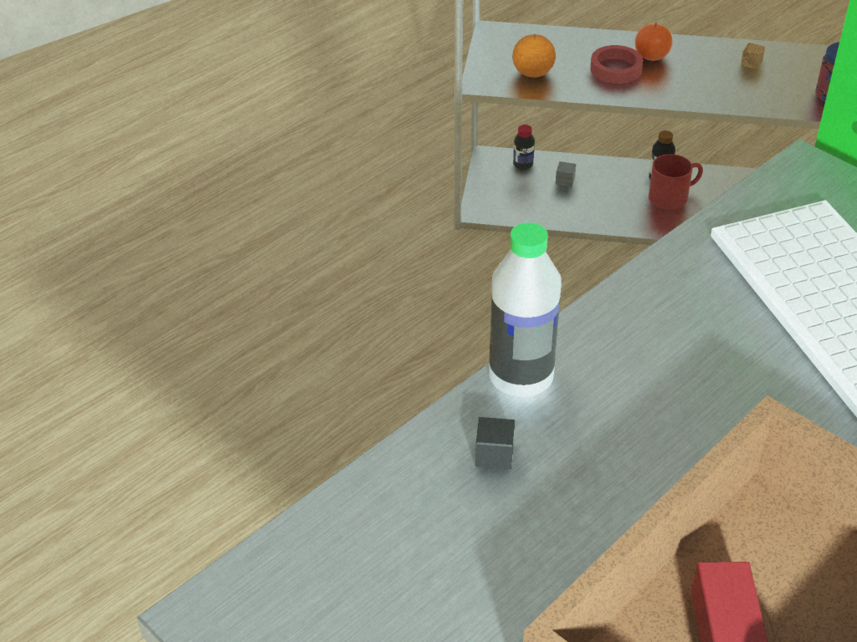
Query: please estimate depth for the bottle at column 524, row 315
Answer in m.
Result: 1.08 metres
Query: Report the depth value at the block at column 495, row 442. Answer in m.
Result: 1.07 metres
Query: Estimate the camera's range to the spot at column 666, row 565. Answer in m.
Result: 1.01 metres
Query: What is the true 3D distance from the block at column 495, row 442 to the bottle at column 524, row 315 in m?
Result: 0.11 metres
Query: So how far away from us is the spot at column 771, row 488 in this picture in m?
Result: 1.07 metres
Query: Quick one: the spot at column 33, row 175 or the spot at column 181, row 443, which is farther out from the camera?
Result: the spot at column 33, row 175
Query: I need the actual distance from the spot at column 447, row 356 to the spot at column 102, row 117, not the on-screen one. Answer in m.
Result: 1.13 metres
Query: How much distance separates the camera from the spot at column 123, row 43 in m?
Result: 3.28 metres
